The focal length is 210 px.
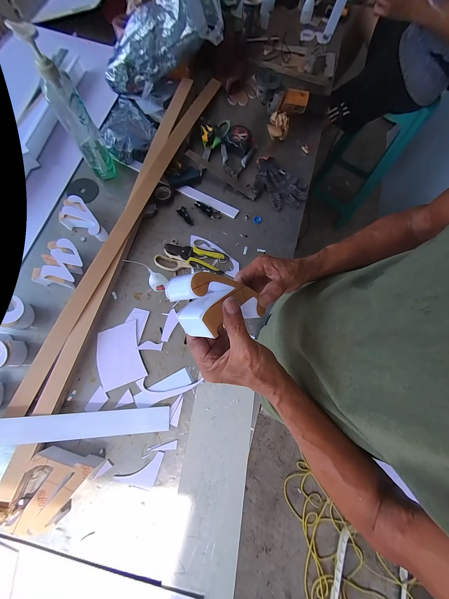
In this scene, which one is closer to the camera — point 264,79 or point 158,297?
point 158,297

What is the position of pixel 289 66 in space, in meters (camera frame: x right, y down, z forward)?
(0.250, -0.898, 0.801)

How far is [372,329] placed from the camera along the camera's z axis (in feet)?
0.82

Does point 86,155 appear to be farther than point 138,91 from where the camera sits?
No

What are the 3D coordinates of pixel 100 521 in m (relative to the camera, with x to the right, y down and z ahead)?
(-0.250, 0.446, 0.412)

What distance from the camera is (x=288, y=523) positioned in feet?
3.44

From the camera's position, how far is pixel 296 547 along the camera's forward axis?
1.01 meters

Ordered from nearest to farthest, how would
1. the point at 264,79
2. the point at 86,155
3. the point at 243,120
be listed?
the point at 86,155 → the point at 264,79 → the point at 243,120

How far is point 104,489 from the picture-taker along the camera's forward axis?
1.408 ft

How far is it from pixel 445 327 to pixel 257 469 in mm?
1288

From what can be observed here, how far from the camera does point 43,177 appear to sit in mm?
643

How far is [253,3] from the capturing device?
2.401 ft

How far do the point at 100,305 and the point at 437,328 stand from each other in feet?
2.01

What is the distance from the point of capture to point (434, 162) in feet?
4.26

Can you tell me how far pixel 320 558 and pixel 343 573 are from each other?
0.328 ft

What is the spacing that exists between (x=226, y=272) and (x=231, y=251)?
0.07 meters

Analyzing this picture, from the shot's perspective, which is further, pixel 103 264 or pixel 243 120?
pixel 243 120

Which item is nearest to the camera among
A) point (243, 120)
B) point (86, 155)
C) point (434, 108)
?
point (86, 155)

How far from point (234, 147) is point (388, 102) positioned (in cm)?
75.2

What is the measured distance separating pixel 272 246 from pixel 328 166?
1140 millimetres

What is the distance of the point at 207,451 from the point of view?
17.83 inches

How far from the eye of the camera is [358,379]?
0.804 feet

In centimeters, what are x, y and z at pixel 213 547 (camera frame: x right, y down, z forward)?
(-2.2, 49.2, 40.7)
